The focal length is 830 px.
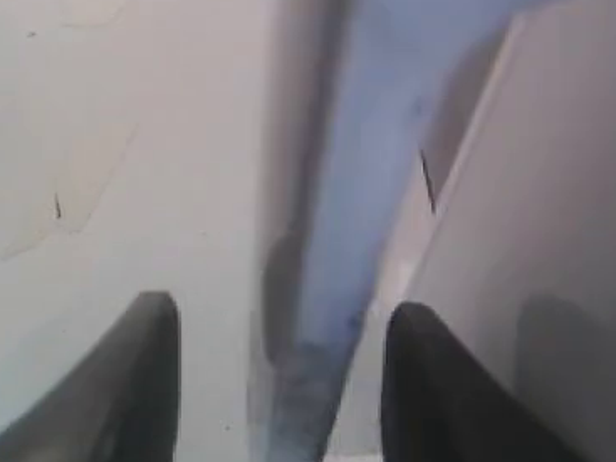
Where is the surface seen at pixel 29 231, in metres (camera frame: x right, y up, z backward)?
(-0.095, 0.000, -0.283)

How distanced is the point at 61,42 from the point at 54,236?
91mm

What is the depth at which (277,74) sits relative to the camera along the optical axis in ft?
1.066

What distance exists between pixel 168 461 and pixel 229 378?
0.145 meters

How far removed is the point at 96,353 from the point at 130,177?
8.08 inches

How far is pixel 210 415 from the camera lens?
255mm

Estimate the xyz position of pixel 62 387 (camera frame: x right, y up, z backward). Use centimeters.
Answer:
(-2.6, -1.7, -9.0)

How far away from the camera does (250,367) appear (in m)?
0.262

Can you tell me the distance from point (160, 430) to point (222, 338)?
0.536ft

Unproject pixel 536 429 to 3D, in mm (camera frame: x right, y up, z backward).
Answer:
(23, -20, -88)

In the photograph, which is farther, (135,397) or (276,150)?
(276,150)

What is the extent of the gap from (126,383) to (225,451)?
6.55 inches

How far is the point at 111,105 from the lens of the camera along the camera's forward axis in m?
0.313

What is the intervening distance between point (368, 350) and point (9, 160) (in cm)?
14.4

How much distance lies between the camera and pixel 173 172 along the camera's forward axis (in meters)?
0.298

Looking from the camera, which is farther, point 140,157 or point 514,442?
point 140,157

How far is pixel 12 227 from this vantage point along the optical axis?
28.3cm

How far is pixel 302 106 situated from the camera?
31.7 centimetres

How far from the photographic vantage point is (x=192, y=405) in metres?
0.256

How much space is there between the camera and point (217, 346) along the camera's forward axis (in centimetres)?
26.6

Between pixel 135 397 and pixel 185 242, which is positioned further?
pixel 185 242
